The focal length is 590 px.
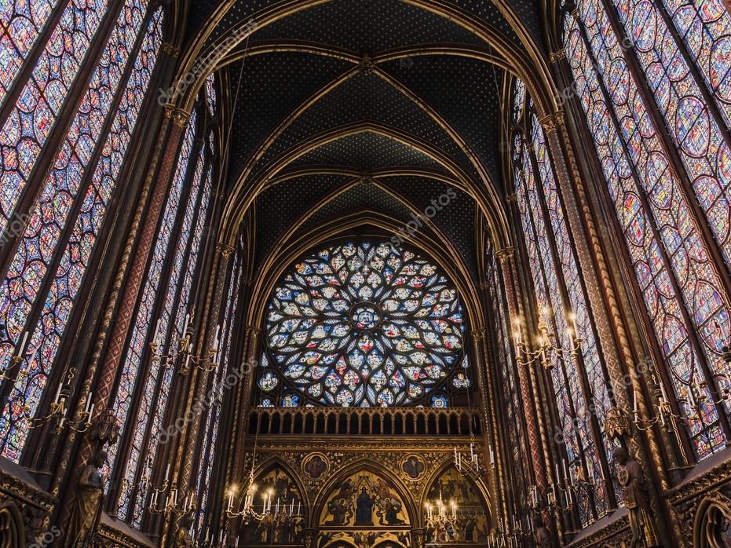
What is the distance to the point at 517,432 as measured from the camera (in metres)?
18.1

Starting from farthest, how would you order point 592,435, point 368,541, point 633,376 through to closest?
point 368,541 → point 592,435 → point 633,376

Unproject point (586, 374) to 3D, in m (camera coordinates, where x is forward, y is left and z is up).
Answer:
(12.43, -4.68, -2.12)

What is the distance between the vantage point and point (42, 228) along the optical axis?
8.71 meters

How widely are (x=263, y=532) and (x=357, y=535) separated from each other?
10.5 feet

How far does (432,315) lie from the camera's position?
25104mm

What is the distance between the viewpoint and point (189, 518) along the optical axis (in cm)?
1434

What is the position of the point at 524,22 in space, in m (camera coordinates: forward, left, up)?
(14.86, -4.04, 6.38)

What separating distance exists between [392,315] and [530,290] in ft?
29.7

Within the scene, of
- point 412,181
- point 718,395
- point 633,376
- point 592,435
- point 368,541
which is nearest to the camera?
point 718,395

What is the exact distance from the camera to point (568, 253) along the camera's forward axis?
13602mm

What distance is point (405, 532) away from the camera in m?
20.2

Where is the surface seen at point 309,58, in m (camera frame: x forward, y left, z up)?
(18.73, 1.78, 6.90)

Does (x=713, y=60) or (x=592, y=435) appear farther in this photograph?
(x=592, y=435)

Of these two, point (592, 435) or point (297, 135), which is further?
point (297, 135)

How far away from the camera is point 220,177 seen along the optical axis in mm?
18843

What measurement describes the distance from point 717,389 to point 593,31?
7.89 metres

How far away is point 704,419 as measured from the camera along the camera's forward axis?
8.43 metres

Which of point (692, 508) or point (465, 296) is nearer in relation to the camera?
point (692, 508)

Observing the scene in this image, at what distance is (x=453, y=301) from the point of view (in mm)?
25341

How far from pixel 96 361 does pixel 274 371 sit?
14289 mm

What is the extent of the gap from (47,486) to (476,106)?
16272 millimetres

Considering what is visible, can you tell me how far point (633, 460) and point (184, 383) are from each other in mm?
10663
